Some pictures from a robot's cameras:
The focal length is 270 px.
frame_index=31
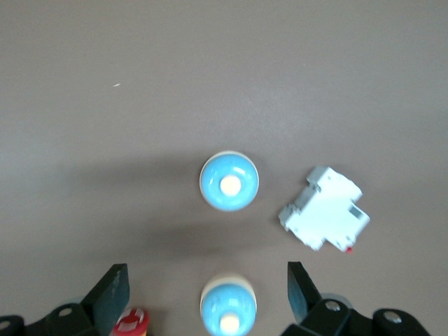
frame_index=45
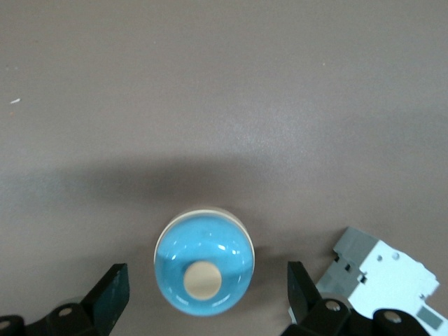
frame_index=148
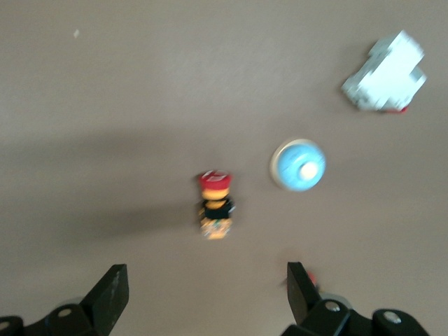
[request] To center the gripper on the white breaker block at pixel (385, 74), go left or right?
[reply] right
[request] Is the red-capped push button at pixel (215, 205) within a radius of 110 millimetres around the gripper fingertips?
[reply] Nope
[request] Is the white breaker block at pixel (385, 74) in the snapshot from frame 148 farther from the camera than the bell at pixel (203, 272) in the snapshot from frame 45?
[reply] Yep
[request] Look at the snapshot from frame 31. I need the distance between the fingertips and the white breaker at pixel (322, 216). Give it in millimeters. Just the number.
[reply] 153
